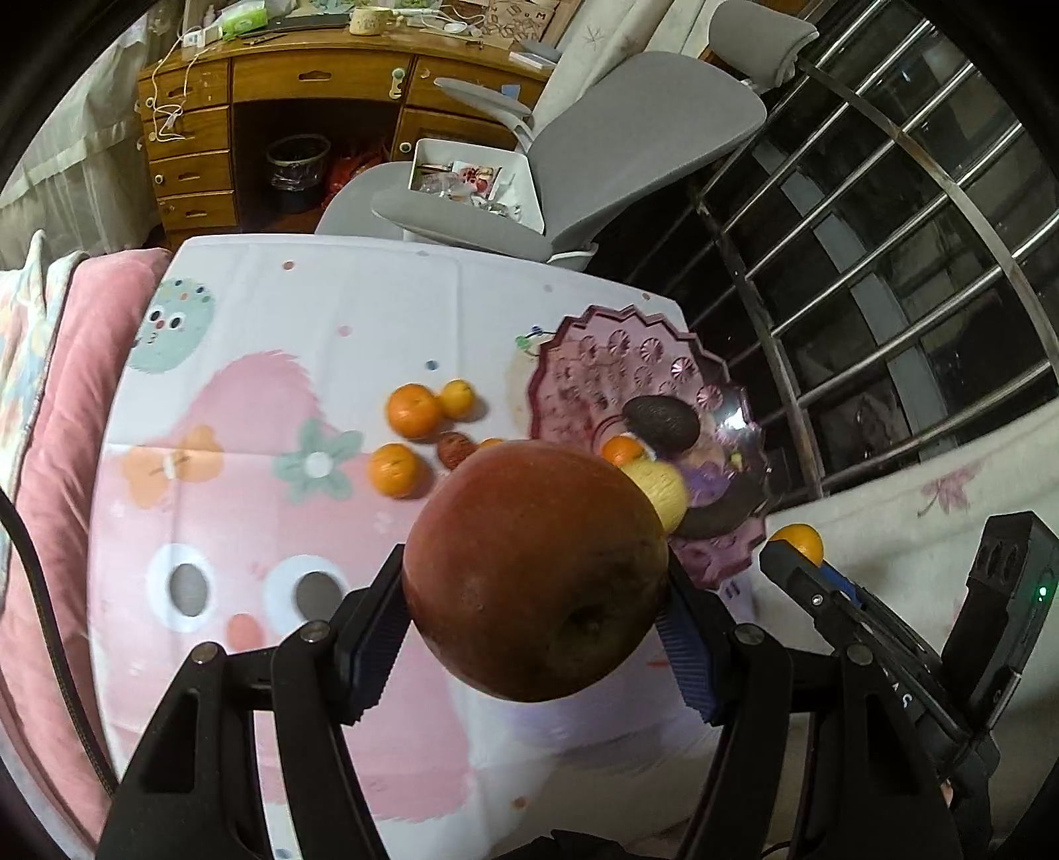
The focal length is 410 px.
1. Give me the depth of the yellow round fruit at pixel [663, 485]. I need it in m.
0.291 m from the camera.
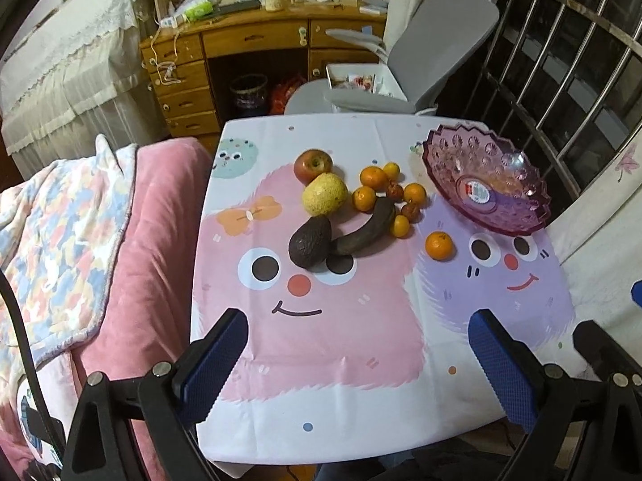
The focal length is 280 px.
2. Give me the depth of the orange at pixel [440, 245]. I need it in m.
0.408 m from the camera.
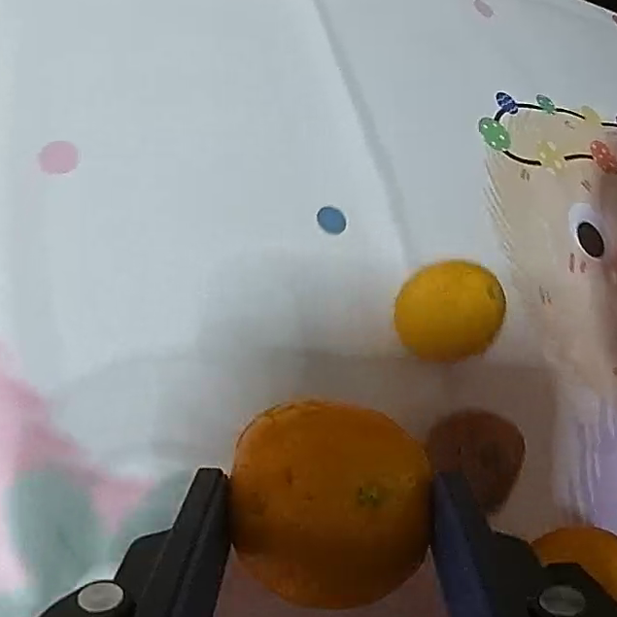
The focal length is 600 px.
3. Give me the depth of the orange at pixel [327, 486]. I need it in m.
0.107 m from the camera.
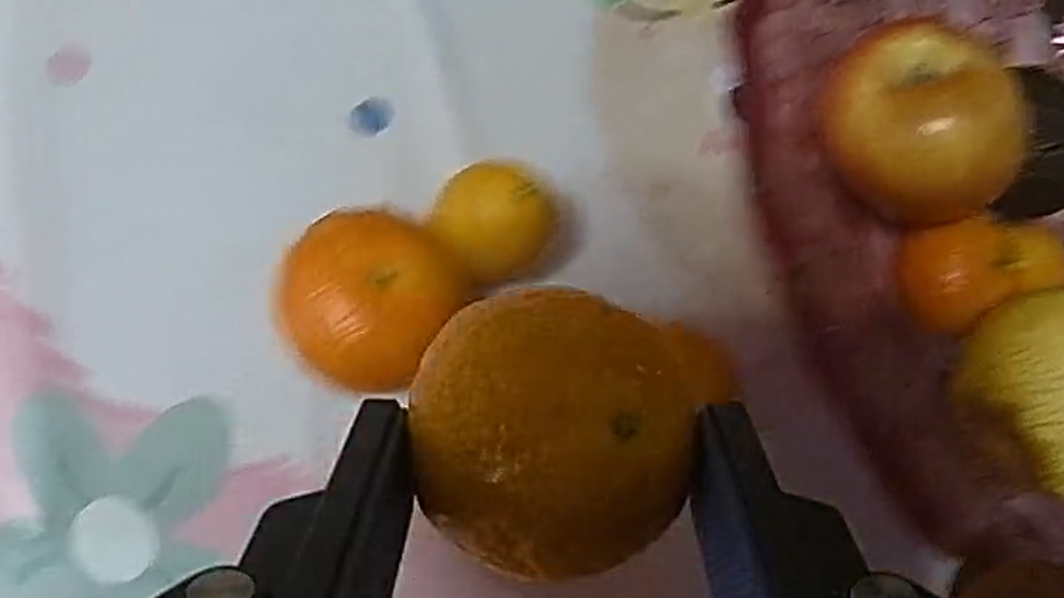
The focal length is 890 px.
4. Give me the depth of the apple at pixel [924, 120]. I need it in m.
0.235 m from the camera.
